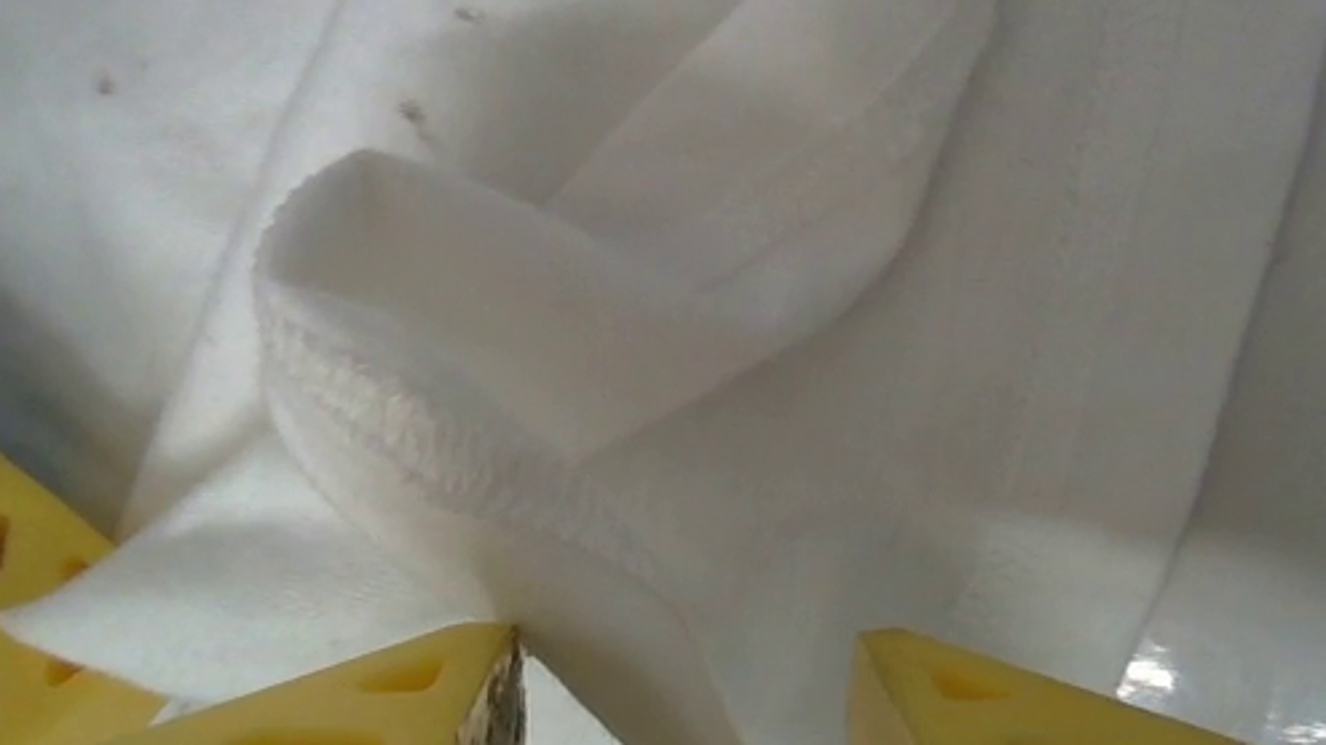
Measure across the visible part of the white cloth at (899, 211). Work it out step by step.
Actual size ~ 10.8 cm
Endpoints: (327, 30), (1242, 320)
Size in the image = sqrt((1242 - 327)**2 + (320 - 30)**2) = 960 px
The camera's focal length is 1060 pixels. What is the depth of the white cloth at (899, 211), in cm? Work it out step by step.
Depth = focal length * actual size / size in the image = 1060 * 10.8 / 960 = 11.9 cm
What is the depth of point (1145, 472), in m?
0.105
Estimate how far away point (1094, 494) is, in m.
0.107
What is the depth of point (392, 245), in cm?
11.3
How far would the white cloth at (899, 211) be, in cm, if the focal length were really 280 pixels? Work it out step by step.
Depth = focal length * actual size / size in the image = 280 * 10.8 / 960 = 3.1 cm
